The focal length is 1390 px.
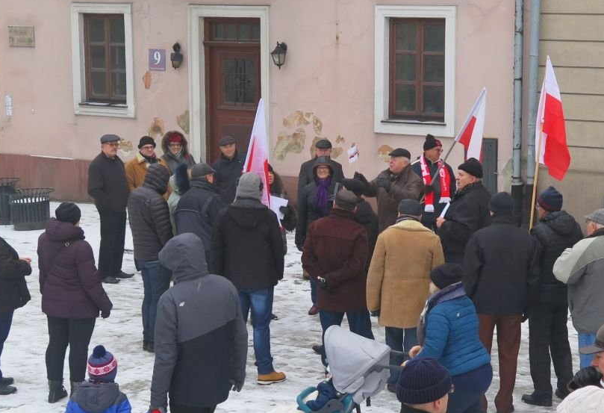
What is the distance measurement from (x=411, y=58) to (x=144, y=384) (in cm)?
948

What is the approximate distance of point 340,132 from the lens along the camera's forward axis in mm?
20939

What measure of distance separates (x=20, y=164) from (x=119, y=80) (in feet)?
8.55

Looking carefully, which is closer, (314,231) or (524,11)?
(314,231)

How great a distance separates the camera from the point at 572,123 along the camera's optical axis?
19.0 meters

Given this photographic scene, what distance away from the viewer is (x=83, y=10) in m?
23.5

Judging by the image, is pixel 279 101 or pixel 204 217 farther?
pixel 279 101

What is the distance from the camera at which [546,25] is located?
62.3 ft

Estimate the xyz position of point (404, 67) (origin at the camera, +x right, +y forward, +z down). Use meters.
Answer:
(1.50, 20.40, -2.04)

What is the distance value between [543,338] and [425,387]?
5756 mm

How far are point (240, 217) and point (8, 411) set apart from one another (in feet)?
8.18

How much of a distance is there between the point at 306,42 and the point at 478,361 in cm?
1283

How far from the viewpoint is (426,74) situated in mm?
20177

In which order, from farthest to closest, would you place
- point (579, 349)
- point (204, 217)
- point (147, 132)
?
point (147, 132) > point (204, 217) > point (579, 349)

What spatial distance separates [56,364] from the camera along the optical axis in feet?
37.8

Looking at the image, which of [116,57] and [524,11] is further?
[116,57]

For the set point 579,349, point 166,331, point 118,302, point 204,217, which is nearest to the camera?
point 166,331

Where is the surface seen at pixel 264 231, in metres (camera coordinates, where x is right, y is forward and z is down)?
(-0.32, 12.07, 0.22)

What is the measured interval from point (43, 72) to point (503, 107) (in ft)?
28.7

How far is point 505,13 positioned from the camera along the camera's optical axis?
1919 centimetres

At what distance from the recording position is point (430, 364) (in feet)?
18.3

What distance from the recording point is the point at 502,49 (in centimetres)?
1929

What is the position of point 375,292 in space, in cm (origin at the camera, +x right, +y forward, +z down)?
(60, 1123, 70)
